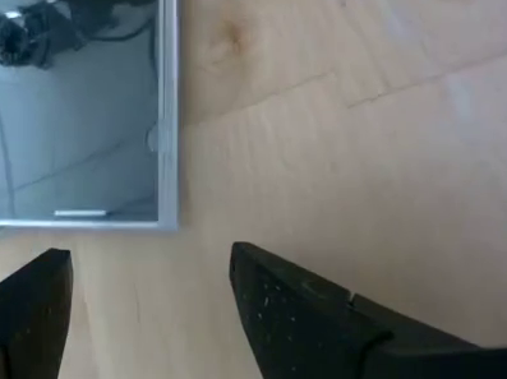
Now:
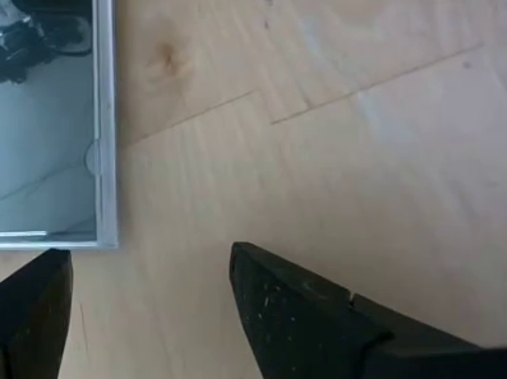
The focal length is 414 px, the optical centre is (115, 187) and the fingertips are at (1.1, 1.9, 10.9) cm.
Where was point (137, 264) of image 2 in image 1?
[196, 249]
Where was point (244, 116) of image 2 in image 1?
[316, 99]
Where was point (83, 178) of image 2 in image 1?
[143, 156]
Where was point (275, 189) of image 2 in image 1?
[347, 176]
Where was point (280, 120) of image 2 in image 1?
[356, 104]
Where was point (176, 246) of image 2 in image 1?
[238, 232]
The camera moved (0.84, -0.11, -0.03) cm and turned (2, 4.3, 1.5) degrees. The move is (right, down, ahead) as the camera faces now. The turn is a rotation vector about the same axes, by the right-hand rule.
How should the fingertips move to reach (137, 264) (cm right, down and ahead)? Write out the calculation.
Match in image 1: (196, 249)
Lens distortion: small
Without the rotation = (196, 249) rotated by (-2, -4.3, -1.5) degrees = (166, 261)
Parallax in x = 166 - 137 = 29 px
Pixels from centre = 166 - 115 = 51 px
Depth = (focal length * move right - pixels from centre * move ahead) / parallax = (414 * 0.84 - 51 * (-0.03)) / 29 = (347.76 - (-1.53)) / 29 = 349.29 / 29 = 12.0 cm
Right of the camera = (x - centre x) * depth / focal length = (137 - 115) * 12.0 / 414 = 0.6 cm
Down from the camera = (y - centre y) * depth / focal length = (264 - 187) * 12.0 / 414 = 2.2 cm
Offset = (right, down, depth) - fingertips = (0.6, 2.2, 12.0) - (1.1, 1.9, 10.9) = (-0.5, 0.3, 1.1) cm
Between the fingers? maybe
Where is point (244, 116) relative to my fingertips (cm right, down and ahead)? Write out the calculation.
Match in image 1: (316, 99)
Lens distortion: small
Without the rotation = (316, 99) rotated by (-2, -4.3, -1.5) degrees = (276, 112)
Parallax in x = 276 - 244 = 32 px
Pixels from centre = 276 - 115 = 161 px
Depth = (focal length * move right - pixels from centre * move ahead) / parallax = (414 * 0.84 - 161 * (-0.03)) / 32 = (347.76 - (-4.83)) / 32 = 352.59 / 32 = 11.0 cm
Right of the camera = (x - centre x) * depth / focal length = (244 - 115) * 11.0 / 414 = 3.4 cm
Down from the camera = (y - centre y) * depth / focal length = (116 - 187) * 11.0 / 414 = -1.9 cm
Offset = (right, down, depth) - fingertips = (3.4, -1.9, 11.0) - (1.1, 1.9, 10.9) = (2.3, -3.8, 0.1) cm
Between the fingers? no
